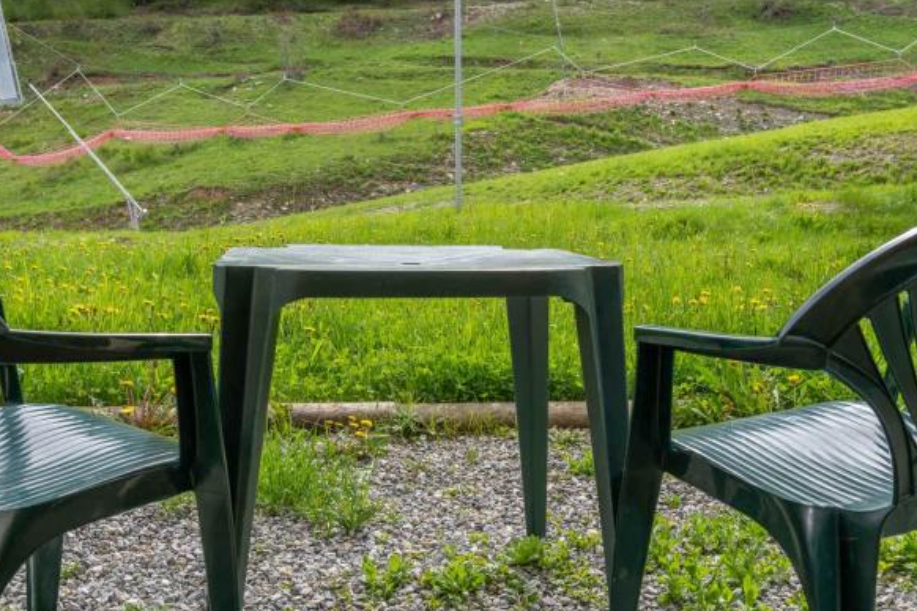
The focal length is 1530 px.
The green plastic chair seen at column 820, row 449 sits 2.5 m from the camera.
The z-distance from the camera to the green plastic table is 2.5 m.
